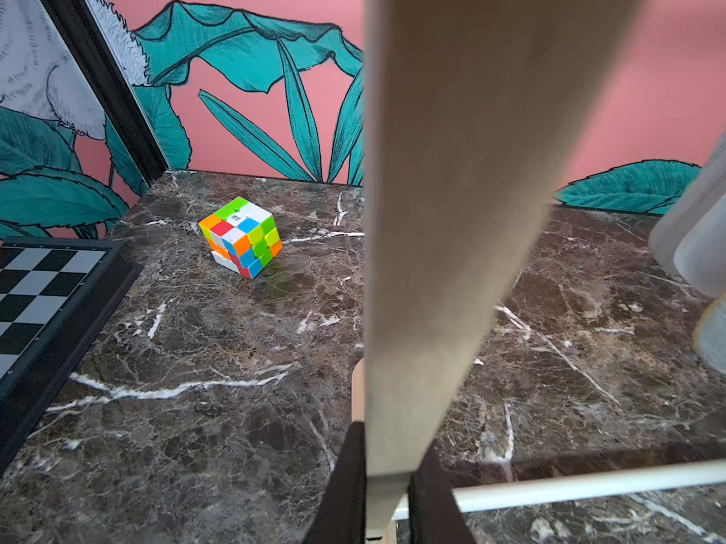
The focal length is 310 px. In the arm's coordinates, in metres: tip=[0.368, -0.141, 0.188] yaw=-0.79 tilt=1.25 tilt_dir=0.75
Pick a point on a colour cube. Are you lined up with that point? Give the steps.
Colour cube: pixel (238, 229)
Going straight down, the gripper lands at: (364, 520)
Error right in the image ~ -0.146 m
Error up in the image ~ 0.221 m
Image right, in the arm's axes = (cos(yaw), sin(yaw)) = (cos(-0.79), sin(-0.79)) = (0.704, -0.710)
Image up, in the arm's axes = (-sin(yaw), cos(yaw)) = (0.710, 0.704)
Move = error right * image right + error up * image up = -0.146 * (0.704, -0.710) + 0.221 * (0.710, 0.704) = (0.054, 0.259) m
New position = tip + move = (0.368, -0.141) + (0.054, 0.259) = (0.422, 0.118) m
Length of the move = sqrt(0.054**2 + 0.259**2) = 0.265 m
Lined up (within 0.02 m)? 0.265 >= 0.02, so no
